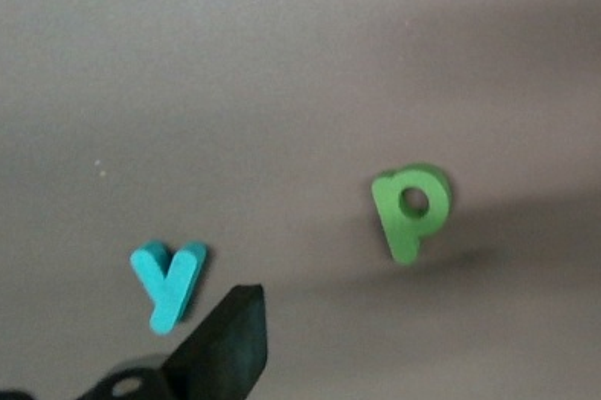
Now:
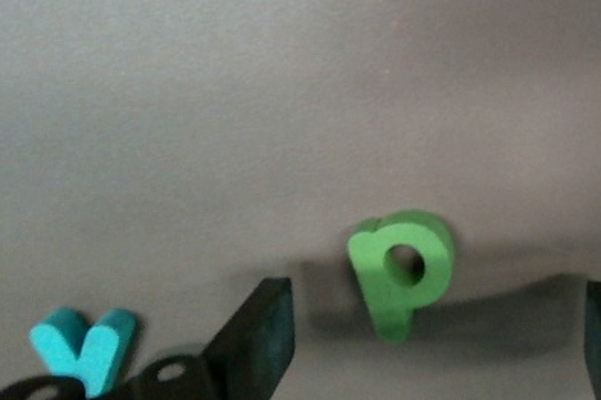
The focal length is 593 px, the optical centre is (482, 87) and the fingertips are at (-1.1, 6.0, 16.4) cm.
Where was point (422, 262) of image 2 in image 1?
[427, 201]
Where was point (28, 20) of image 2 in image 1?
[135, 20]
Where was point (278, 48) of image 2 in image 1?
[321, 41]
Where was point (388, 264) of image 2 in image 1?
[401, 201]
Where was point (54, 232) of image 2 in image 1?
[147, 181]
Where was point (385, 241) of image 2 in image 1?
[399, 184]
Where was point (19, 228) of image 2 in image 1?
[121, 178]
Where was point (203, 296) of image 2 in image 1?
[258, 231]
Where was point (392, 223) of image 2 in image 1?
[406, 171]
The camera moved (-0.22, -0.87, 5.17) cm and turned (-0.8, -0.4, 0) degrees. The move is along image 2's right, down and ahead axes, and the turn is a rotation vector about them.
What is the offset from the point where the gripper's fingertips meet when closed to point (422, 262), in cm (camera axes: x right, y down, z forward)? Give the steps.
Same point in image 1: (427, 201)
Lens distortion: small
Without the rotation = (427, 201) rotated by (0.8, 0.4, 0) degrees = (431, 192)
Disparity in y = 192 - 262 = -70 px
Pixels from centre = 192 - 87 = 105 px
Depth = (focal length * move down - pixels from centre * move ahead) / disparity = (593 * (-0.87) - 105 * 5.17) / (-70) = (-515.91 - 542.85) / (-70) = -1058.76 / (-70) = 15.1 cm
Right of the camera = (x - centre x) * depth / focal length = (422 - 482) * 15.1 / 593 = -1.5 cm
Down from the camera = (y - centre y) * depth / focal length = (262 - 87) * 15.1 / 593 = 4.5 cm
From the fingertips = (right, down, depth) - fingertips = (-1.5, 4.5, 15.1) - (-1.1, 6.0, 16.4) = (-0.4, -1.5, -1.3) cm
Would the fingertips close on that exact spot? maybe
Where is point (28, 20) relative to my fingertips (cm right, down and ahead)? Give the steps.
Same point in image 1: (135, 20)
Lens distortion: small
Without the rotation = (135, 20) rotated by (0.8, 0.4, 0) degrees = (140, 12)
Disparity in x = 140 - 28 = 112 px
Pixels from centre = 140 - 482 = -342 px
Depth = (focal length * move right - pixels from centre * move ahead) / disparity = (593 * (-0.22) - (-342) * 5.17) / 112 = (-130.46 - (-1768.14)) / 112 = 1637.68 / 112 = 14.6 cm
Right of the camera: about -11.4 cm
Down from the camera: about -1.7 cm
From the fingertips = (right, down, depth) - fingertips = (-11.4, -1.7, 14.6) - (-1.1, 6.0, 16.4) = (-10.3, -7.7, -1.8) cm
Would the fingertips close on that exact spot? no
